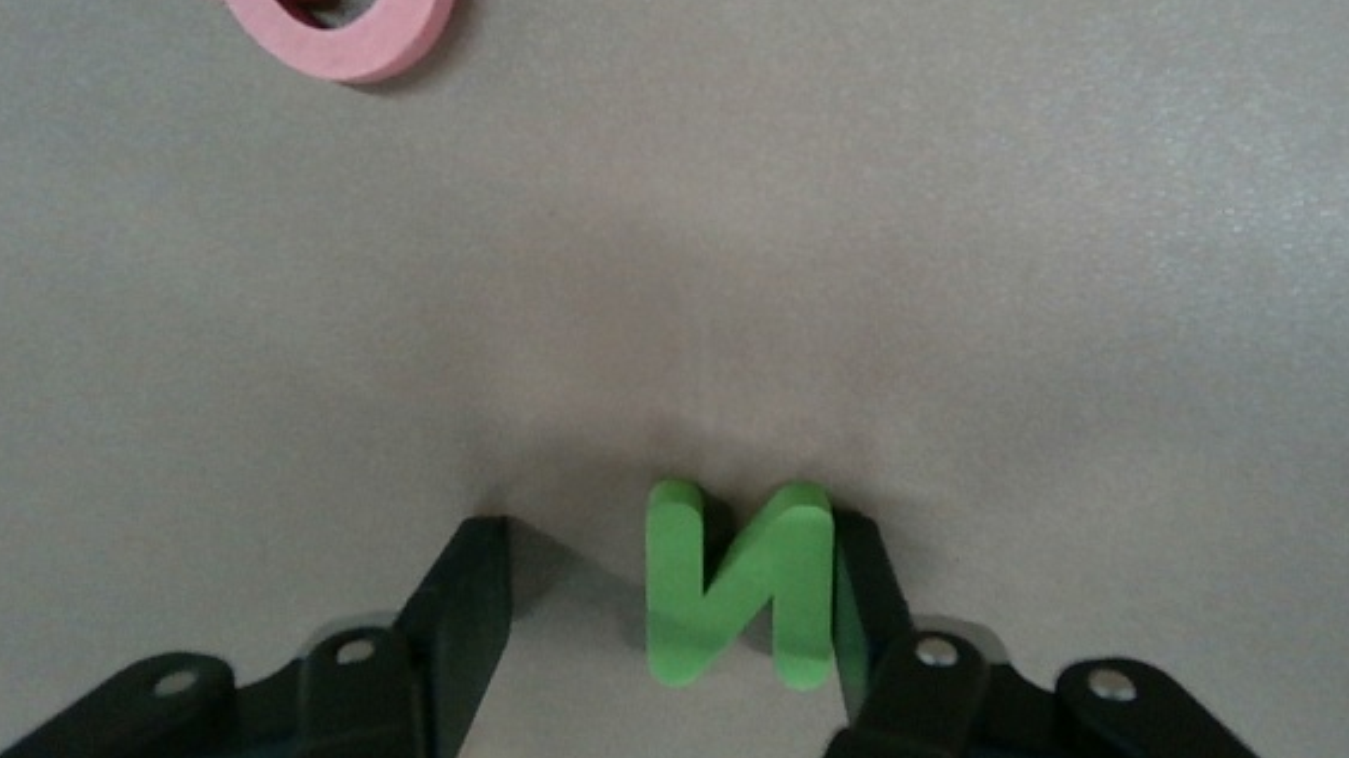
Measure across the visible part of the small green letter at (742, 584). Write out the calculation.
True size ≈ 2.8 cm
Edges: (648, 582), (832, 586)
Apparent size = √((832 - 648)² + (586 - 582)²) = 184 px
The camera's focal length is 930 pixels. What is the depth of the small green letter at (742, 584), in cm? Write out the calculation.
Depth = focal length · true size / apparent size = 930 · 2.8 / 184 = 14.2 cm
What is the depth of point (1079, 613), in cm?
15.1
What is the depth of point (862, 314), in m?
0.144
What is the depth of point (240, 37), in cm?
14.0
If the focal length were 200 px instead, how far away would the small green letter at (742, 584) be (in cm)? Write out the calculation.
Depth = focal length · true size / apparent size = 200 · 2.8 / 184 = 3.0 cm
